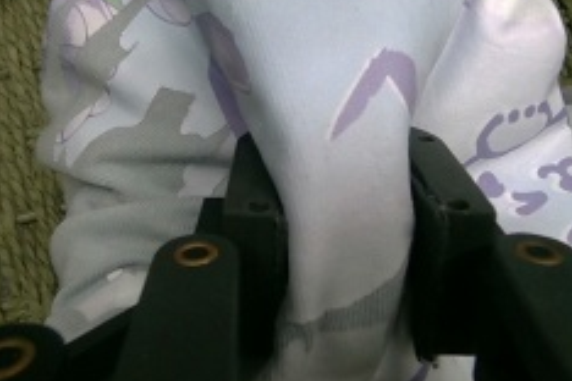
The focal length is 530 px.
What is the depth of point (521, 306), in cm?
6.2
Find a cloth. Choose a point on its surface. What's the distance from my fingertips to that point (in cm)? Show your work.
Where the fingertips would meet: at (324, 174), depth ≈ 11.4 cm
Cloth: at (301, 6), depth ≈ 8.9 cm
Forward = object depth − fingertip depth = 8.9 − 11.4 = -2.5 cm
Right of the fingertips ≈ -0.6 cm
Down from the fingertips ≈ -3.0 cm
Straight-line distance = √(forward² + right² + down²) = √((-2.5)² + (-0.6)² + (-3.0)²) = 4.0 cm
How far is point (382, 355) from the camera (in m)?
0.08
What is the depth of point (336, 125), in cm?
8.2
